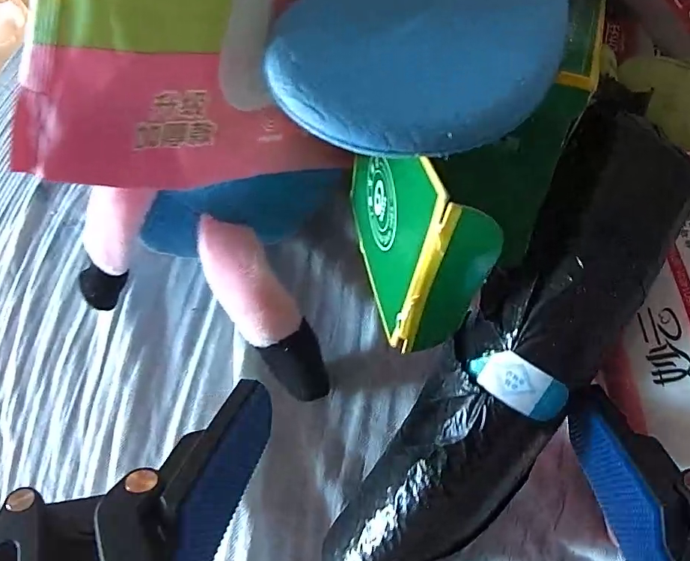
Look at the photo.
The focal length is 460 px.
between the point at (215, 523) and the point at (549, 508) which is further from camera
The point at (549, 508) is deeper.
between the point at (320, 471) and the point at (478, 78) which is further from camera
The point at (320, 471) is deeper.
between the point at (555, 541) and the point at (295, 49) which is further from camera
The point at (555, 541) is deeper.
Is the camera more than 100 mm away from the point at (313, 55)?
No.
Compute the norm of the vector from the point at (555, 541) to the point at (478, 78).
Roughly 134 mm.
Not the pixel distance, the real one: how far is the point at (549, 508) from the point at (320, 471)?
Approximately 75 mm.
